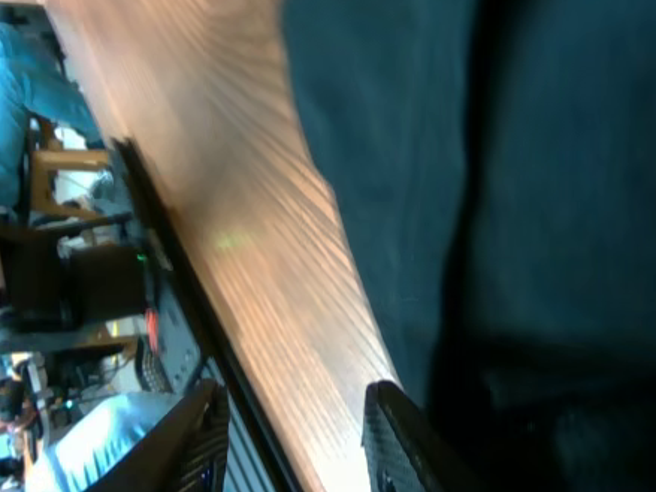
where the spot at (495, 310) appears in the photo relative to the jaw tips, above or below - Above.
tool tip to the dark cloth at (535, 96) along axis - 4.1 inches.
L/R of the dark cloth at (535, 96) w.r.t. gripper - Right.
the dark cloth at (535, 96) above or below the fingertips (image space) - Above.
